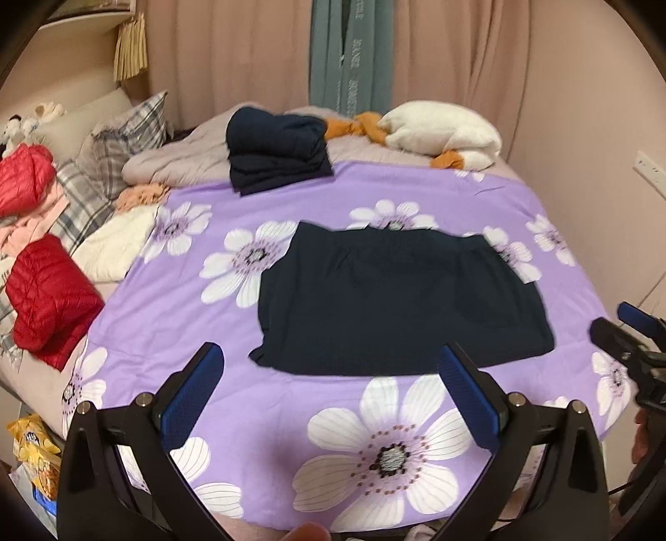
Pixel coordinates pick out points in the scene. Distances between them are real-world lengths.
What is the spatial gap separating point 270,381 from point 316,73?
140.2cm

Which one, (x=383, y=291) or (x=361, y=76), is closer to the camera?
(x=383, y=291)

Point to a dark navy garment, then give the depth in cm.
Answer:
[394,300], 42.8 cm

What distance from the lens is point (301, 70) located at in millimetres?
1033

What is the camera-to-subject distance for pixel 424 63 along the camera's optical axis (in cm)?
97.1

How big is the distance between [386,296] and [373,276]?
44 mm

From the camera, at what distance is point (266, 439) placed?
27.0 cm

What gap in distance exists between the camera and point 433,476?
0.23m

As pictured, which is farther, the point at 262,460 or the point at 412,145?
the point at 412,145

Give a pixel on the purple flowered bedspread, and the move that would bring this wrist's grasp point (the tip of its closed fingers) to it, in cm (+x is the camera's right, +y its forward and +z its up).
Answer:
[174, 308], offset (-29.9, 28.2, -3.6)

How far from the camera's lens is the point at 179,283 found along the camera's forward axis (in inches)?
18.01

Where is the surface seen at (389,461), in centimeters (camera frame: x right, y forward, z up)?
(7.2, 25.2, -24.2)

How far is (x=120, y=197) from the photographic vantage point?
675mm

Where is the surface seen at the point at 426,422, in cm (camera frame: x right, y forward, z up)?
(12.9, 28.9, -20.7)

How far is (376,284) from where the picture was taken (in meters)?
0.44

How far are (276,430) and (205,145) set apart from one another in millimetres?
1040

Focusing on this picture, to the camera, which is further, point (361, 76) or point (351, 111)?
point (351, 111)

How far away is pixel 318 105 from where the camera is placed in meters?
1.20

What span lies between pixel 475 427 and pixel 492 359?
342 millimetres
